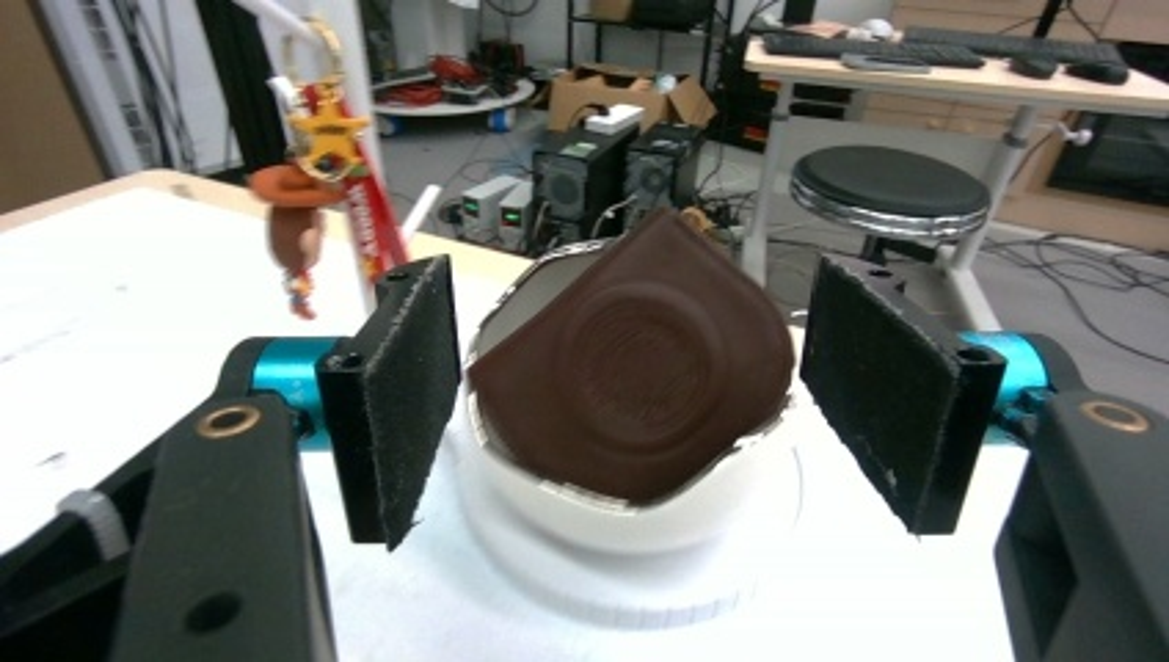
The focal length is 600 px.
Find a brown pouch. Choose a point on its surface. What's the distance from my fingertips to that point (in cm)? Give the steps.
Where the fingertips would meet: pixel (631, 365), depth ≈ 11.2 cm
Brown pouch: pixel (638, 376), depth ≈ 21.2 cm
Forward = object depth - fingertip depth = 21.2 - 11.2 = 10.0 cm
Right of the fingertips ≈ 1.0 cm
Down from the fingertips ≈ 1.0 cm
Distance = √(forward² + right² + down²) = √(10.0² + 1.0² + 1.0²) = 10.1 cm
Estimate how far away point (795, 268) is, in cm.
181.2
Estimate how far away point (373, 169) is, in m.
0.269
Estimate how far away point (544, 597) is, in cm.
24.0
